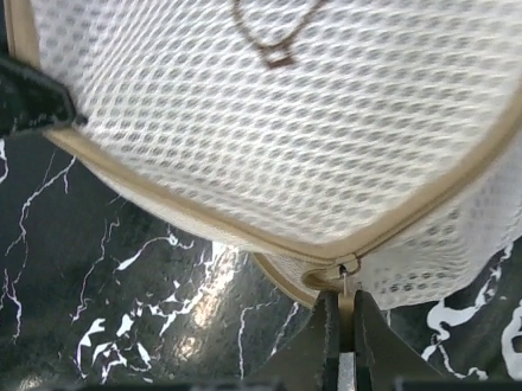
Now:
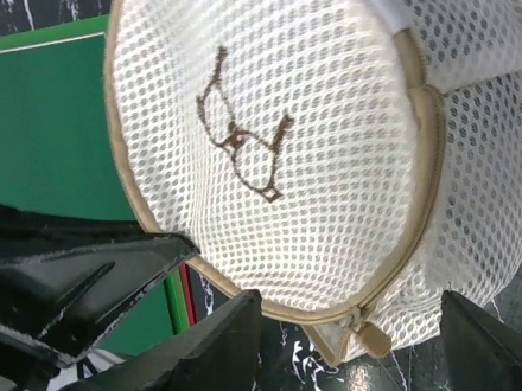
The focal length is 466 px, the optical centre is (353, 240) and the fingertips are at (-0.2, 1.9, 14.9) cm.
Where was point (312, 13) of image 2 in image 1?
out of view
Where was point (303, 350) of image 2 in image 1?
[104, 332]
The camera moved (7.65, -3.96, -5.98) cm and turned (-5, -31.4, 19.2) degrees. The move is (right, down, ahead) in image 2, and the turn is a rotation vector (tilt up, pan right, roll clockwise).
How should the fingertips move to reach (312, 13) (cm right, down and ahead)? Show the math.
Match in image 1: out of view, so can't triangulate
Estimated depth: about 13.7 cm
Right of the camera = (x - centre x) * depth / focal length = (312 - 353) * 13.7 / 466 = -1.2 cm
Down from the camera = (y - centre y) * depth / focal length = (13 - 240) * 13.7 / 466 = -6.7 cm
Offset = (right, down, depth) - fingertips = (-1.2, -6.7, 13.7) - (-0.2, 1.9, 14.9) = (-1.0, -8.6, -1.2) cm
Between the fingers? no
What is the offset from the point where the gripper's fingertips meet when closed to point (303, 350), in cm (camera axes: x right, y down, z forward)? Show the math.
Match in image 1: (104, 332)
Lens distortion: small
Without the rotation = (104, 332) rotated by (5, 31.4, -19.2) degrees = (409, 310)
Disparity in x = 409 - 303 = 106 px
Pixels from centre = 409 - 353 = 56 px
Depth = (focal length * move right - pixels from centre * move ahead) / disparity = (466 * 7.65 - 56 * (-5.98)) / 106 = (3564.9 - (-334.88)) / 106 = 3899.78 / 106 = 36.8 cm
Right of the camera = (x - centre x) * depth / focal length = (303 - 353) * 36.8 / 466 = -3.9 cm
Down from the camera = (y - centre y) * depth / focal length = (350 - 240) * 36.8 / 466 = 8.7 cm
Offset = (right, down, depth) - fingertips = (-3.9, 8.7, 36.8) - (-0.2, 1.9, 14.9) = (-3.7, 6.8, 21.9) cm
Between the fingers? no
